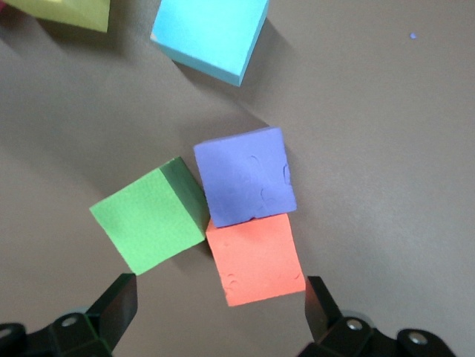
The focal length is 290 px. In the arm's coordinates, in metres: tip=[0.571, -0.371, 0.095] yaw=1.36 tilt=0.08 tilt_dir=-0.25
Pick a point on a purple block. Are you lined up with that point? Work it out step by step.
Purple block: at (245, 177)
Spot straight below the gripper: (225, 260)
Error right in the image ≈ 0.015 m
Error up in the image ≈ 0.059 m
Image right, in the arm's axes = (cos(yaw), sin(yaw)) = (cos(1.36), sin(1.36)) = (0.209, 0.978)
Image up, in the arm's axes = (-sin(yaw), cos(yaw)) = (-0.978, 0.209)
Move = error right * image right + error up * image up = 0.015 * (0.209, 0.978) + 0.059 * (-0.978, 0.209) = (-0.055, 0.027) m
Target = tip + move = (0.571, -0.371) + (-0.055, 0.027) = (0.516, -0.344) m
Length of the move = sqrt((-0.055)^2 + 0.027^2) = 0.061 m
Lined up (within 0.02 m)? 0.061 >= 0.02, so no
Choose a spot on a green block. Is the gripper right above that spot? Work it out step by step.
Green block: at (148, 222)
Spot straight below the gripper: (225, 260)
Error right in the image ≈ -0.053 m
Error up in the image ≈ 0.029 m
Image right, in the arm's axes = (cos(yaw), sin(yaw)) = (cos(1.36), sin(1.36)) = (0.209, 0.978)
Image up, in the arm's axes = (-sin(yaw), cos(yaw)) = (-0.978, 0.209)
Move = error right * image right + error up * image up = -0.053 * (0.209, 0.978) + 0.029 * (-0.978, 0.209) = (-0.039, -0.046) m
Target = tip + move = (0.571, -0.371) + (-0.039, -0.046) = (0.532, -0.417) m
Length of the move = sqrt((-0.039)^2 + (-0.046)^2) = 0.060 m
Lined up (within 0.02 m)? 0.060 >= 0.02, so no
